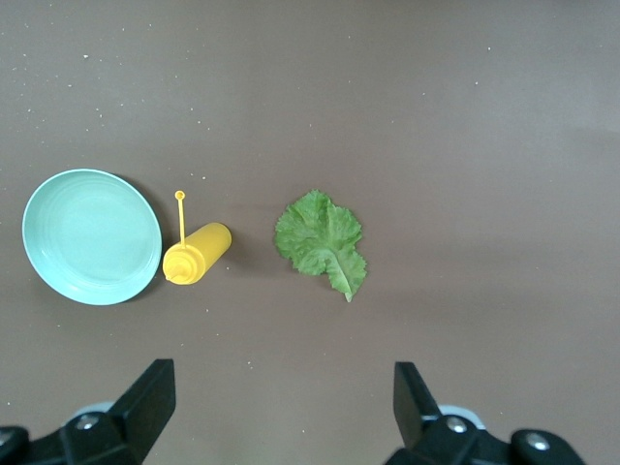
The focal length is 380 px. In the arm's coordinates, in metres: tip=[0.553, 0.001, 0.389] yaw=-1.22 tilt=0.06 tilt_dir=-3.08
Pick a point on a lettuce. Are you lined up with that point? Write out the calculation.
Lettuce: at (317, 232)
Spot straight below the gripper: (306, 230)
Offset right in the image ≈ 0.016 m
Offset up in the image ≈ -0.004 m
Image right, in the arm's axes = (cos(yaw), sin(yaw)) = (cos(-1.22), sin(-1.22)) = (0.344, -0.939)
Image up, in the arm's axes = (-sin(yaw), cos(yaw)) = (0.939, 0.344)
Move = offset right · image right + offset up · image up = 0.016 · (0.344, -0.939) + (-0.004) · (0.939, 0.344) = (0.002, -0.016) m
Goal = tip + move = (0.553, 0.001) + (0.002, -0.016) = (0.555, -0.015) m
Distance to move = √(0.002² + (-0.016)²) = 0.016 m
Lined up (within 0.02 m)? 0.016 < 0.02, so yes
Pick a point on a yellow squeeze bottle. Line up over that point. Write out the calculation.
Yellow squeeze bottle: at (192, 256)
Spot straight below the gripper: (306, 230)
Offset right in the image ≈ -0.122 m
Offset up in the image ≈ -0.004 m
Image right, in the arm's axes = (cos(yaw), sin(yaw)) = (cos(-1.22), sin(-1.22)) = (0.344, -0.939)
Image up, in the arm's axes = (-sin(yaw), cos(yaw)) = (0.939, 0.344)
Move = offset right · image right + offset up · image up = -0.122 · (0.344, -0.939) + (-0.004) · (0.939, 0.344) = (-0.046, 0.113) m
Goal = tip + move = (0.553, 0.001) + (-0.046, 0.113) = (0.507, 0.114) m
Distance to move = √((-0.046)² + 0.113²) = 0.122 m
Lined up before the move (within 0.02 m)? 0.122 ≥ 0.02, so no
